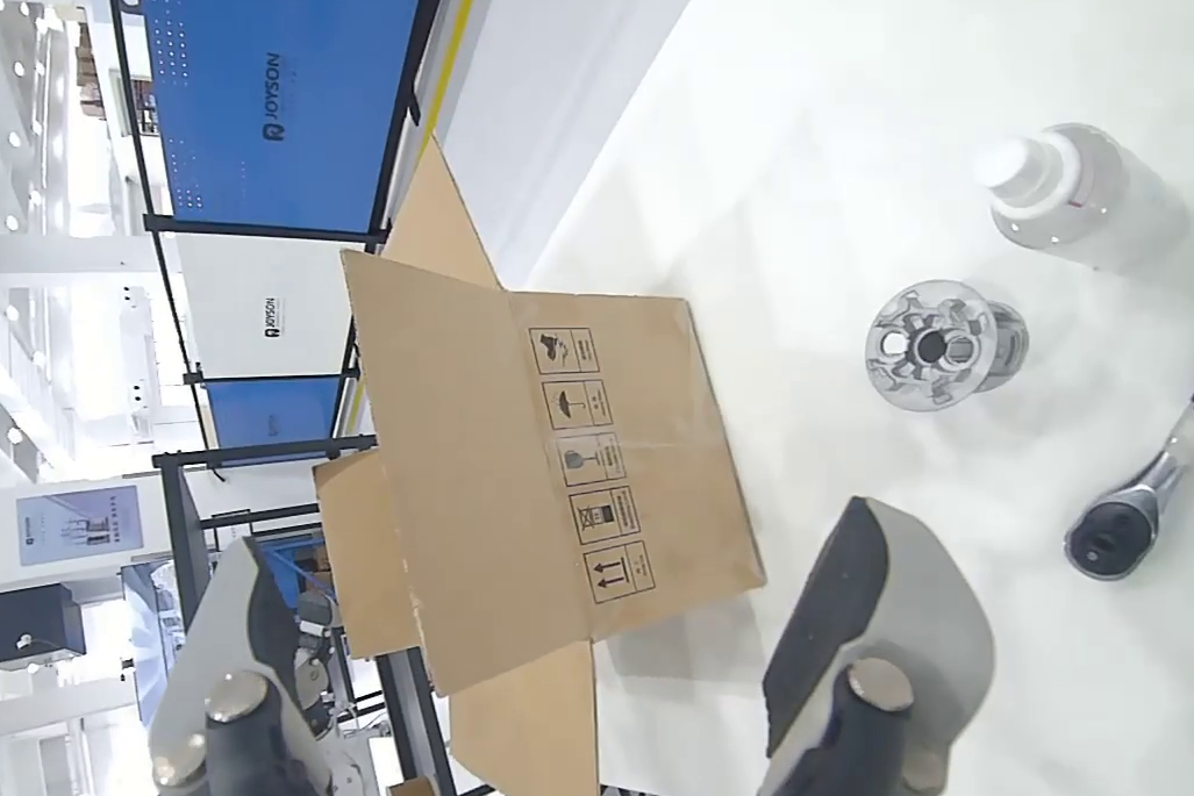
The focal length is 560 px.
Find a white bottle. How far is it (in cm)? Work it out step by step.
Pixel: (1069, 191)
Edge pixels: (1061, 256), (1098, 130)
Apparent size = √((1098 - 1061)² + (256 - 130)²) = 131 px
True size ≈ 4.1 cm
Distance from the camera = focal length · true size / apparent size = 560 · 4.1 / 131 = 17.5 cm
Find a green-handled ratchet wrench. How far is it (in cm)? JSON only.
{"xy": [1115, 531], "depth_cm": 22.9}
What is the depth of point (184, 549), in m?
0.93
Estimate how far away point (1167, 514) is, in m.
0.23
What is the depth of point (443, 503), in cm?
28.3
